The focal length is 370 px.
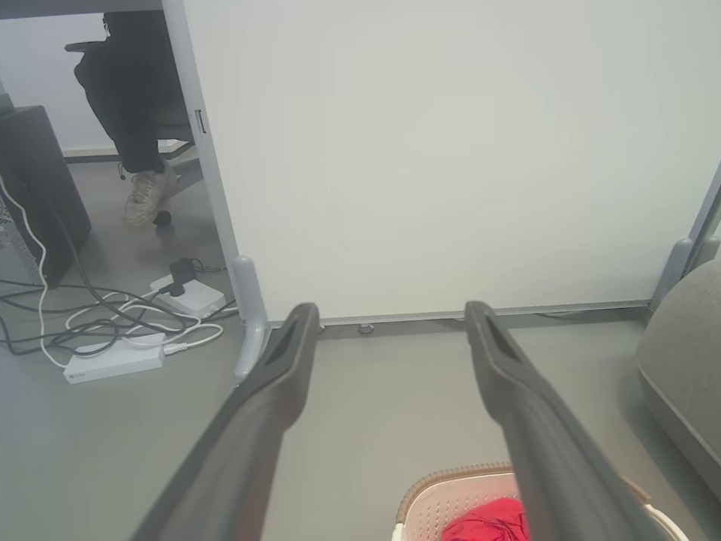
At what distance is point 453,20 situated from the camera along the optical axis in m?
0.544

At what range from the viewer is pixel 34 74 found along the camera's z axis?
2.382 meters

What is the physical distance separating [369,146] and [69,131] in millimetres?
2760

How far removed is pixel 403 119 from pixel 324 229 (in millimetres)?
245

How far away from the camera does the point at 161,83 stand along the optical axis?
1.320 metres

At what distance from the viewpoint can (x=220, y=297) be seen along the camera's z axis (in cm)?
104.5

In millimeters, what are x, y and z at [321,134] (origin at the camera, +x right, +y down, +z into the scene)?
(-64, -227, 628)

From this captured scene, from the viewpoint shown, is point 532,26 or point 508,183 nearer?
point 532,26

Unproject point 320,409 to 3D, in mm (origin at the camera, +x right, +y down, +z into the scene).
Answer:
(-77, 269, 710)

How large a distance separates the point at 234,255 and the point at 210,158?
0.186 meters

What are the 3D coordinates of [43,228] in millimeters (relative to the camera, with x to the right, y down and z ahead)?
(-963, -129, 1183)

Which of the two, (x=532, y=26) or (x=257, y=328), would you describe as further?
(x=257, y=328)

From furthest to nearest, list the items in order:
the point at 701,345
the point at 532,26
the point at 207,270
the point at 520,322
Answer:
the point at 207,270
the point at 520,322
the point at 532,26
the point at 701,345

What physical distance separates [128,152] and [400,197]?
1.127 metres

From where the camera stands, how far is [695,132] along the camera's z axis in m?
0.624

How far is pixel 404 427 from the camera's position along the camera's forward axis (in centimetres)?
65.9

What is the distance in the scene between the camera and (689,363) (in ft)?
1.563

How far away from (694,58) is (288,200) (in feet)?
2.455

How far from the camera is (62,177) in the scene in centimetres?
141.2

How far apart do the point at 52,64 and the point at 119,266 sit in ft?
6.407

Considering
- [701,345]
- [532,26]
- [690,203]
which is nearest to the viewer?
[701,345]

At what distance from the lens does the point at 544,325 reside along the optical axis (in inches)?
34.82

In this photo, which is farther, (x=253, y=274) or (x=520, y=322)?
(x=520, y=322)
